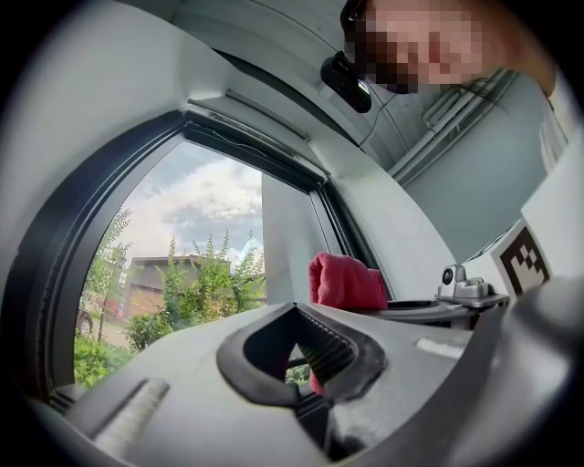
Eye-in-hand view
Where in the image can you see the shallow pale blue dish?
I don't see the shallow pale blue dish anywhere in the frame.
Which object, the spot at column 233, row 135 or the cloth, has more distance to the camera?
the spot at column 233, row 135
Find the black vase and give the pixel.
I can't find the black vase in this picture.
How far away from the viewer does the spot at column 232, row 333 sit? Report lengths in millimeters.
about 61 mm
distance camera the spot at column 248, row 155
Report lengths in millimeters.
about 497 mm
